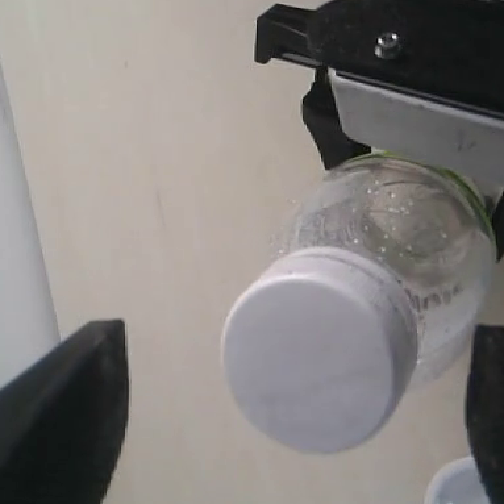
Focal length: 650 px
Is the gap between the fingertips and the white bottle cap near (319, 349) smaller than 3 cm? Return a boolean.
true
